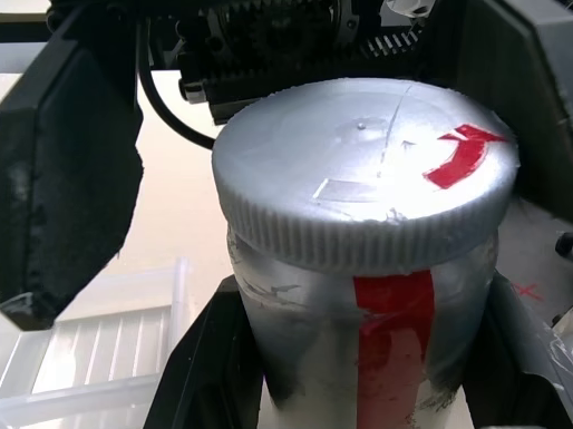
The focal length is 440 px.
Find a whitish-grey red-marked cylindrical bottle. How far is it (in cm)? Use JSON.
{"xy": [363, 188], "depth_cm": 7.3}
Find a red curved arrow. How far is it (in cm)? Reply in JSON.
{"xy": [473, 138], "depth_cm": 8.2}
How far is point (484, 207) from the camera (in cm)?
7.2
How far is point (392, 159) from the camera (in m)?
0.079
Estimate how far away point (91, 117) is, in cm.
8.6
